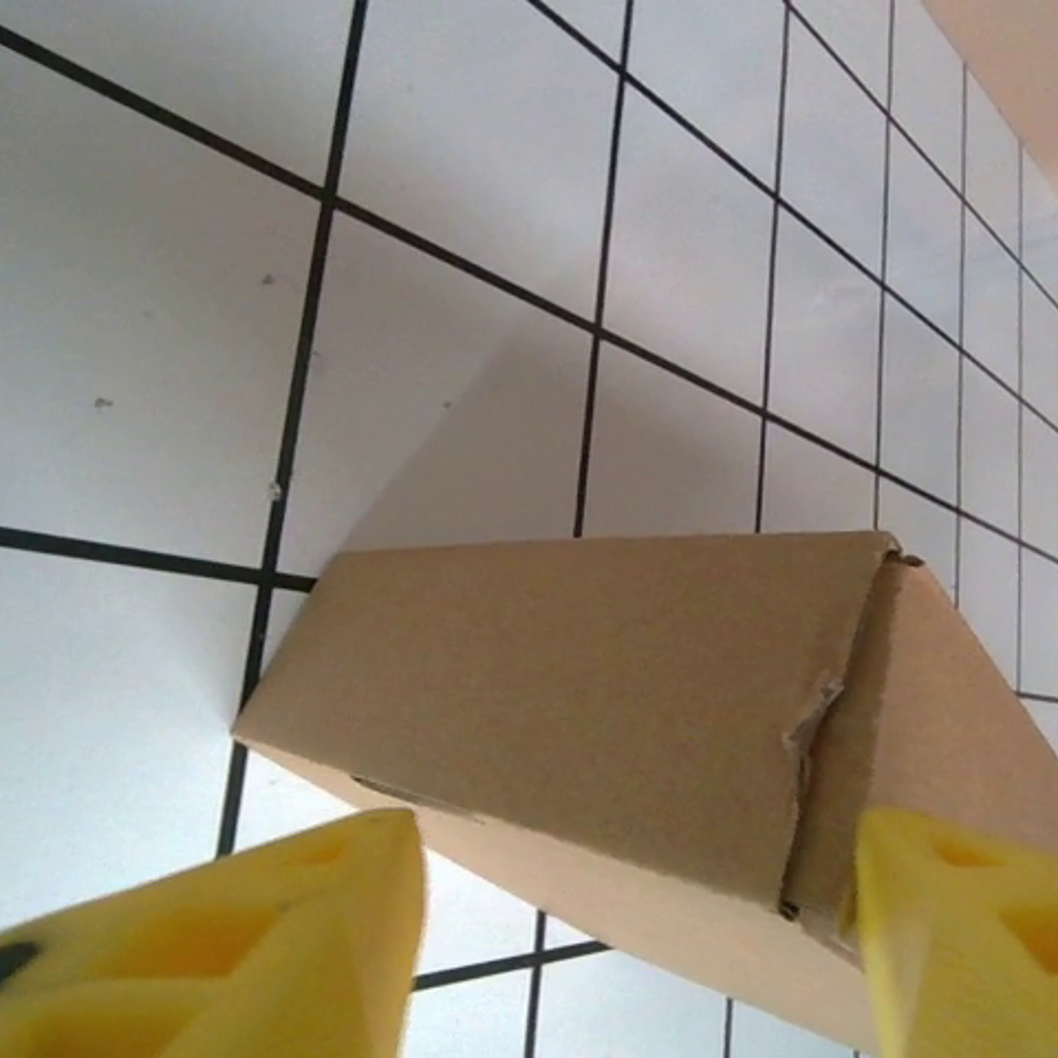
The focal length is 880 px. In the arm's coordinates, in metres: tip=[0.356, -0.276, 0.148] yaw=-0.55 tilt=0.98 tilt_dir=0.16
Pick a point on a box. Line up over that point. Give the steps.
Box: pixel (646, 732)
Spot straight below the gripper: (145, 741)
Error right in the picture: about 0.021 m
Error up in the picture: about 0.010 m
Picture right, in the arm's axes = (cos(yaw), sin(yaw)) = (cos(-0.55), sin(-0.55)) = (0.853, -0.523)
Picture up, in the arm's axes = (-sin(yaw), cos(yaw)) = (0.523, 0.853)
Move = error right * picture right + error up * picture up = 0.021 * (0.853, -0.523) + 0.010 * (0.523, 0.853) = (0.023, -0.002) m
Goal = tip + move = (0.356, -0.276) + (0.023, -0.002) = (0.379, -0.278) m
Length of the move = sqrt(0.023^2 + (-0.002)^2) = 0.023 m
Lined up already (within 0.02 m)? 0.023 >= 0.02, so no
